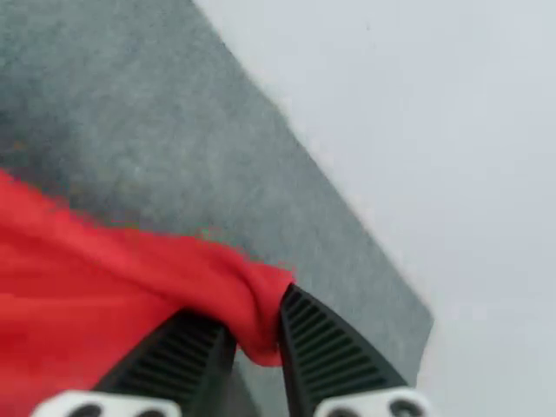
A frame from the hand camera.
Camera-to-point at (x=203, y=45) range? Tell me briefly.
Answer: Estimated at 38.1 centimetres.
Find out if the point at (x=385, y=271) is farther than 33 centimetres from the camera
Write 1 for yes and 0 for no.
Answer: 1
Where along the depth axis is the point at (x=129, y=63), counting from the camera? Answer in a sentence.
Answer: It's roughly 32.5 centimetres from the lens.
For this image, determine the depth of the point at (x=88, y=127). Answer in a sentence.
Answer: The camera is 29.7 centimetres from the point at (x=88, y=127).
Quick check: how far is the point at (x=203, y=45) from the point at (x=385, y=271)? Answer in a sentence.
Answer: They're about 36.0 centimetres apart.
